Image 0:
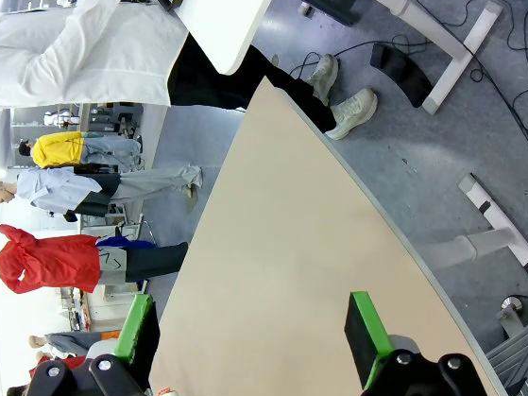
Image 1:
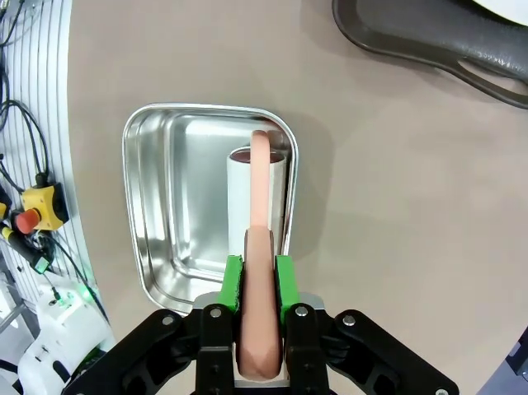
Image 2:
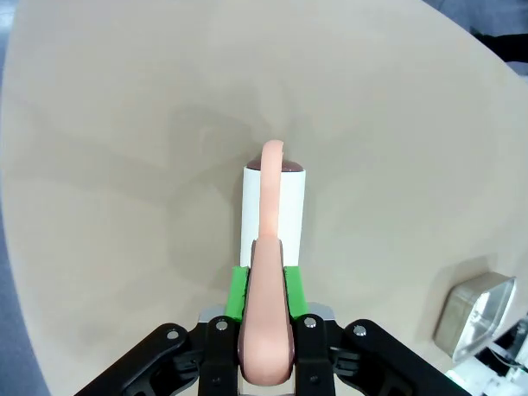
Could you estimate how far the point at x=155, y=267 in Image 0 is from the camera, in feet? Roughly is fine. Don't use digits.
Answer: Eight feet
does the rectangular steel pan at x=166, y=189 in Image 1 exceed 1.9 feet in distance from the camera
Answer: No
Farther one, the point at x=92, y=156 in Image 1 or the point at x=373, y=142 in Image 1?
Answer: The point at x=92, y=156 in Image 1
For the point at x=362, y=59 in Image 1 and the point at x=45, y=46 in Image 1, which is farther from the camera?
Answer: The point at x=45, y=46 in Image 1
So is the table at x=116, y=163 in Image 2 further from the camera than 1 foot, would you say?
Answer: No
